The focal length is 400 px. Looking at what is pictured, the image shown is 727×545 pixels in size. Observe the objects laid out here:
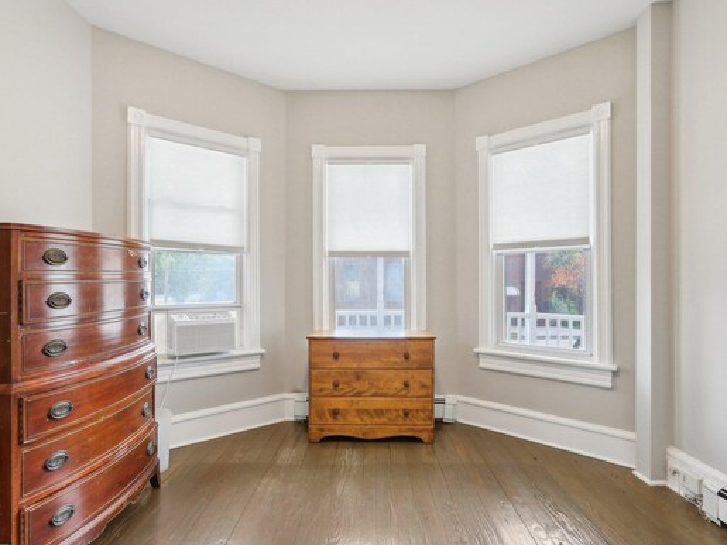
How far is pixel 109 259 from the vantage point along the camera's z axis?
1748mm

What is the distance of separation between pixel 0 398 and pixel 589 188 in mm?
3217

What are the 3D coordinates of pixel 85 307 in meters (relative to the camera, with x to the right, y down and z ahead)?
(-1.13, 0.14, 1.62)

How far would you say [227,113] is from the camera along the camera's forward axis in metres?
3.05

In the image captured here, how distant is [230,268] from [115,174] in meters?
0.99

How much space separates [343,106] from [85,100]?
70.4 inches

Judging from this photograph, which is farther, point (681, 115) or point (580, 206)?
point (580, 206)

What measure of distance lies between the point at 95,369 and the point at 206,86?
7.21ft

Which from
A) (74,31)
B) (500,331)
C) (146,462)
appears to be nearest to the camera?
(146,462)

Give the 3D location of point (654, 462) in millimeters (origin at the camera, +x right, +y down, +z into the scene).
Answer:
(1666, 1087, 2274)

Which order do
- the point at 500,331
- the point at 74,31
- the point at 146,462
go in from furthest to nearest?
the point at 500,331 > the point at 74,31 > the point at 146,462

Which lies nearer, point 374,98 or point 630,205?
point 630,205

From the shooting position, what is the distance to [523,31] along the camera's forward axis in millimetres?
2549

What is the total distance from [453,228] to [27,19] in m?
2.93

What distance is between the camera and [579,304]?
277cm

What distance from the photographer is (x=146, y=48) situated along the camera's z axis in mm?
2707

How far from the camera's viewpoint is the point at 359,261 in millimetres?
3313

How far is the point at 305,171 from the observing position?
130 inches

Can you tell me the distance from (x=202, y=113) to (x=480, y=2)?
78.6 inches

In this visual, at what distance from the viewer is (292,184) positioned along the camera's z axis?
10.8 feet

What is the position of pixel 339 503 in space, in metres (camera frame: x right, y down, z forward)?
(-0.12, 1.20, 2.06)

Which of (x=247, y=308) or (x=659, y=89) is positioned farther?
(x=247, y=308)

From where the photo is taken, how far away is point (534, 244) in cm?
289
